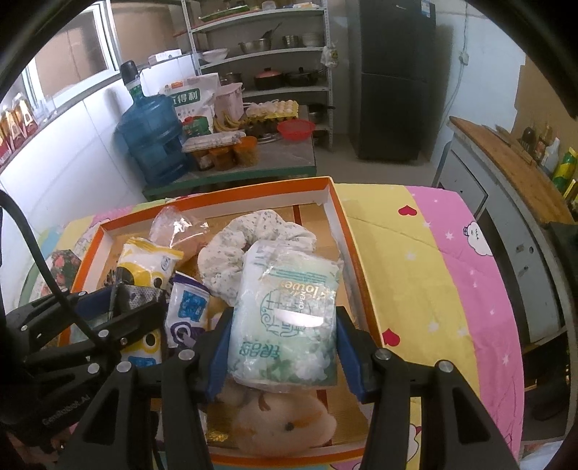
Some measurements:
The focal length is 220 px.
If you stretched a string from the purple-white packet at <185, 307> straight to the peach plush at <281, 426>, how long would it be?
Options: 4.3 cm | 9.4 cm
9.4 cm
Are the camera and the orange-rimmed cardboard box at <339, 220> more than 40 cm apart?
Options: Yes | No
No
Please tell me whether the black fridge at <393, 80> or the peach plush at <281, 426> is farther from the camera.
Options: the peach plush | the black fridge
the black fridge
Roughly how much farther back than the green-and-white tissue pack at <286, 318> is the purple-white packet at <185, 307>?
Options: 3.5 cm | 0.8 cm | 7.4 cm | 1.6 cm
3.5 cm
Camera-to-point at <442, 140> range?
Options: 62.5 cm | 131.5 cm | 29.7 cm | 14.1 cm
131.5 cm
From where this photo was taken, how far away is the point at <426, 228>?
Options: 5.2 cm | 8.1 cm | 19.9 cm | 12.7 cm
19.9 cm
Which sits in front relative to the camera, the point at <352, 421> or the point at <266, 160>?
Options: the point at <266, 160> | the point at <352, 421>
the point at <352, 421>
